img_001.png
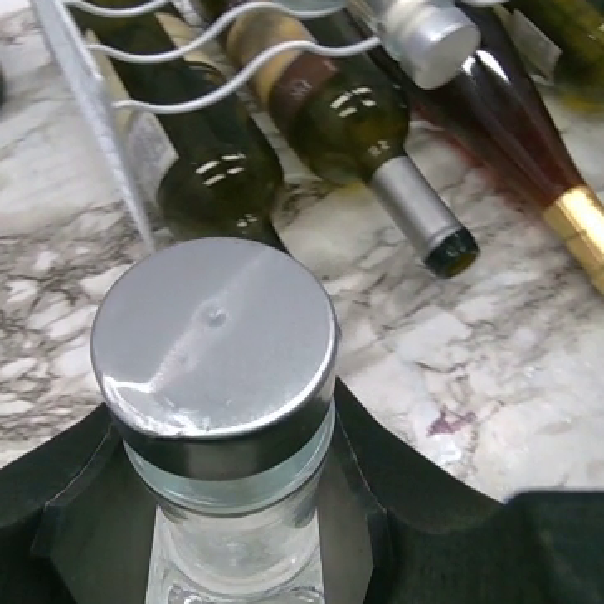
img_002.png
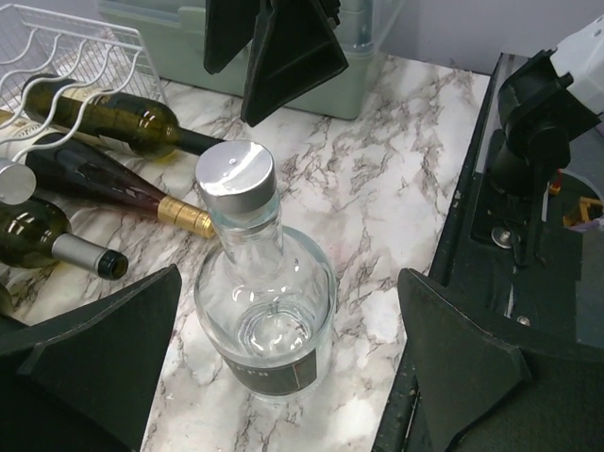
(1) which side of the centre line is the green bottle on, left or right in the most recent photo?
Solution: left
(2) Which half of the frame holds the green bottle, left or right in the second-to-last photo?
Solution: right
